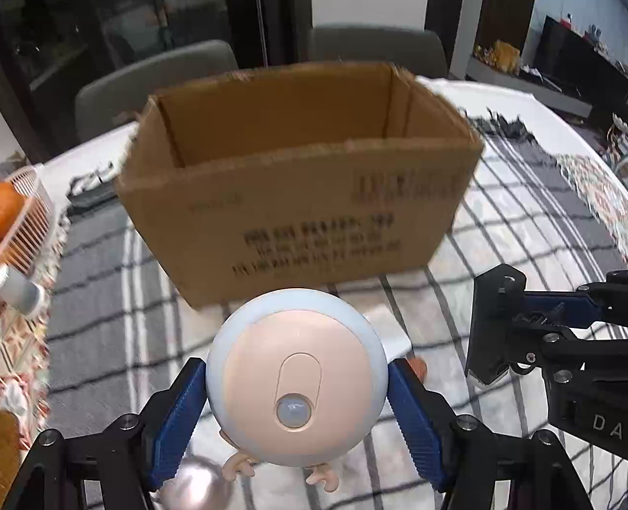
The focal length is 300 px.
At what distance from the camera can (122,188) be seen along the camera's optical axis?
140mm

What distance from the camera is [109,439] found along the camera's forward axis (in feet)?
0.187

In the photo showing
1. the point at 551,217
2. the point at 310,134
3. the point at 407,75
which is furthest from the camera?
the point at 551,217

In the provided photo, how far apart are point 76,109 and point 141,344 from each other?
568 mm

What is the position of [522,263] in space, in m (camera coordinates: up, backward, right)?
(-0.003, -0.299, 0.251)

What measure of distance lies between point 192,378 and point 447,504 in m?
0.090

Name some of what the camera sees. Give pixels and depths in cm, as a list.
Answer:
- open cardboard box (300, 208): 18.3 cm
- round night light (295, 384): 9.7 cm

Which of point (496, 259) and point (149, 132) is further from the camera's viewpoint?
point (496, 259)

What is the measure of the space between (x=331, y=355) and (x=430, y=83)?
0.702m

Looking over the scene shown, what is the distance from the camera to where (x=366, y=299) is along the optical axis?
0.893 ft

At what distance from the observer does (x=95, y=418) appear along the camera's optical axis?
0.639 feet

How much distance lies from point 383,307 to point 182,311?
18.4 centimetres

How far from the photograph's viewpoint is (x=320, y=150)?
0.152m

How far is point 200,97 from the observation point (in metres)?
0.236

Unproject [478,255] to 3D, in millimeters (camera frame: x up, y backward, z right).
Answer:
(4, -303, 186)

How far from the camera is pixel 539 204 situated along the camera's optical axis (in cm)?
36.1

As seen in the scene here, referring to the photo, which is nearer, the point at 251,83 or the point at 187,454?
the point at 187,454

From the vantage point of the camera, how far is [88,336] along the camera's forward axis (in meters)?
0.243
